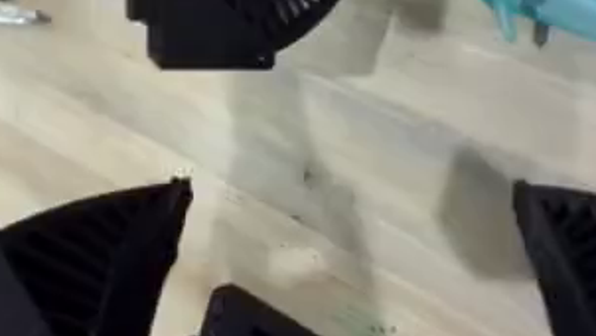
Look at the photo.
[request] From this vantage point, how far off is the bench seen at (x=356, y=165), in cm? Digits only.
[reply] 42.3
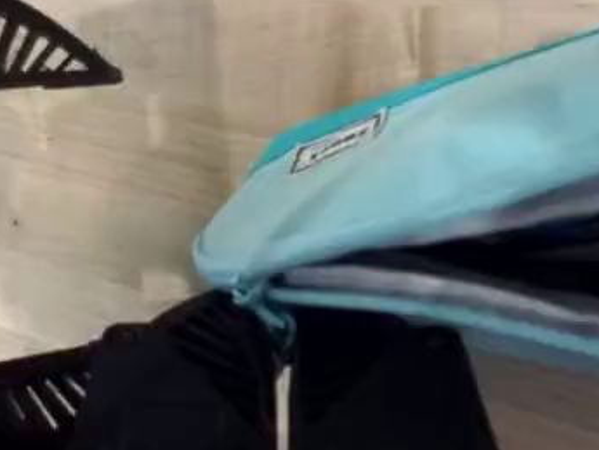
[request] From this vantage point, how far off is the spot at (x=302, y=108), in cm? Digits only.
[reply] 25.8
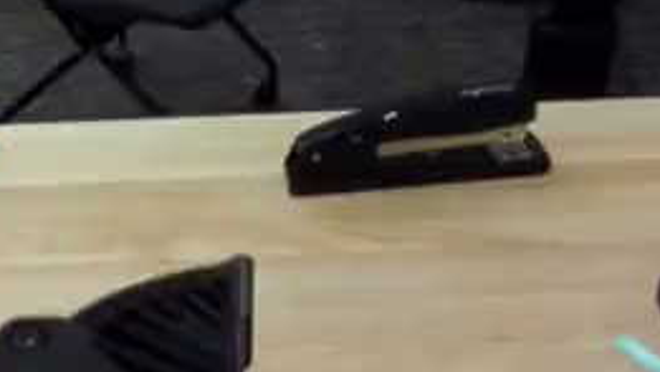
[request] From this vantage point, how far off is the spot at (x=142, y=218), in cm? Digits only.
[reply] 57.2
